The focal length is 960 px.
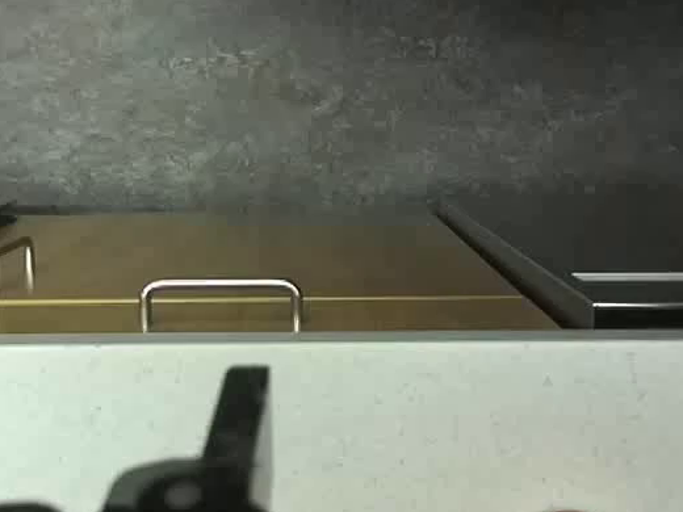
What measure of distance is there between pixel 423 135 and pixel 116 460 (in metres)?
0.883

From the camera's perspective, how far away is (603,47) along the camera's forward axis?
132.6 centimetres

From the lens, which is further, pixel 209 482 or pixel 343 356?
pixel 343 356

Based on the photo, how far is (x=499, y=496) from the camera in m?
0.541

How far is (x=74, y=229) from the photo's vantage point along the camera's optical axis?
1.123m

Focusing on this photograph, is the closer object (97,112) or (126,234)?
(126,234)

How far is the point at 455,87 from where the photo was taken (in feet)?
4.357

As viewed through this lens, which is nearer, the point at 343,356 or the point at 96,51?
the point at 343,356

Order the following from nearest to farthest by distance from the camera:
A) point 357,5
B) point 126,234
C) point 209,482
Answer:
point 209,482 < point 126,234 < point 357,5

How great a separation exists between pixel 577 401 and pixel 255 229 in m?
0.640

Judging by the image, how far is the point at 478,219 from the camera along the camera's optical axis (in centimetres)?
104.0

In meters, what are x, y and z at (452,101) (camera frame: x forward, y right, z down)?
(1.331, 0.152, -0.212)

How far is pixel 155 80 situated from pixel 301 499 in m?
0.897

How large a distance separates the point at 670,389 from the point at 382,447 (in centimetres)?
16.3

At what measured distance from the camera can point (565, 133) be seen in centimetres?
134.2

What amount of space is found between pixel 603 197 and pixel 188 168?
56.4 cm

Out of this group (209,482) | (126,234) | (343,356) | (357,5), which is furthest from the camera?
(357,5)

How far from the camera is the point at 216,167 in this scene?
1339 millimetres

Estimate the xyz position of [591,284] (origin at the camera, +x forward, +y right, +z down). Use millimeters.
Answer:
(658, 171, 19)

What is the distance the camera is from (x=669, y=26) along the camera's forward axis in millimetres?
1325

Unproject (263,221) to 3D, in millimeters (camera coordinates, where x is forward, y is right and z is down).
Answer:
(1184, -96, -42)

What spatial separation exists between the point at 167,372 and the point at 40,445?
8.4 cm

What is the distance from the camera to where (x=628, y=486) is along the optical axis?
543mm
